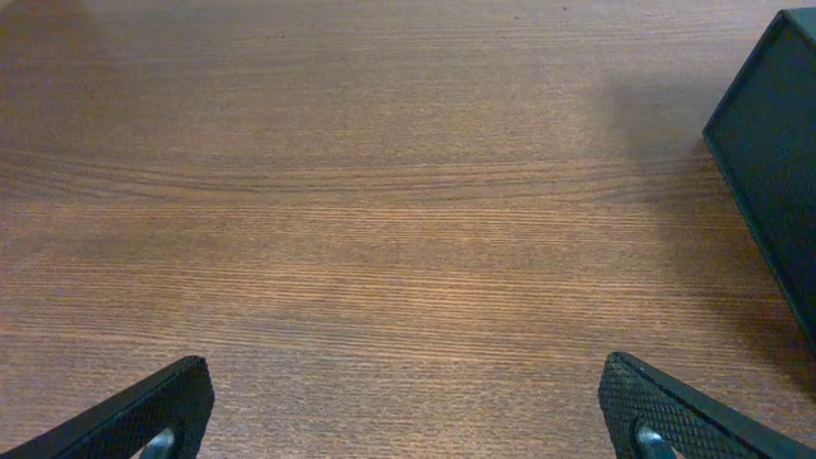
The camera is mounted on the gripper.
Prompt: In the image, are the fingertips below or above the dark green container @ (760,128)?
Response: Below

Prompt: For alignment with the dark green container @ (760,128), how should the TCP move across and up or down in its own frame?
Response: Right: 19.4 centimeters and up: 2.4 centimeters

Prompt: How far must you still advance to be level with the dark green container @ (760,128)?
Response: ~15.7 centimeters

